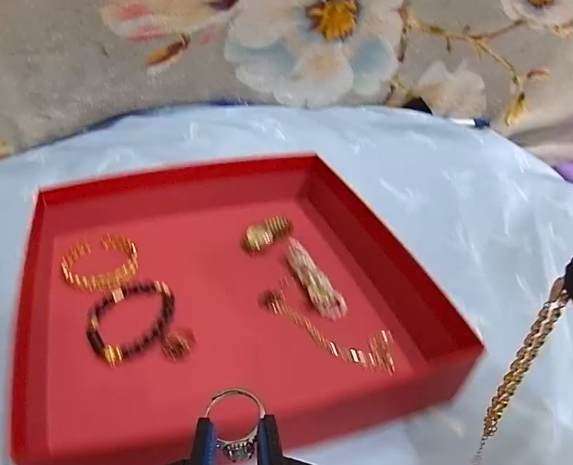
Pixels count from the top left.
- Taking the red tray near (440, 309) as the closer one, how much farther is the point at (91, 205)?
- 3.4 in
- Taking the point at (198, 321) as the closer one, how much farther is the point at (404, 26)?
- 9.2 in
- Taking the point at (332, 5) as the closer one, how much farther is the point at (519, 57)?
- 3.4 in
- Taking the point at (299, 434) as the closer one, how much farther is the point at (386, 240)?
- 4.3 in
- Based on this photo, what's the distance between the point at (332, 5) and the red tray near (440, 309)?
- 15.1 in
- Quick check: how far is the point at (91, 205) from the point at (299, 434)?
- 9.9 in
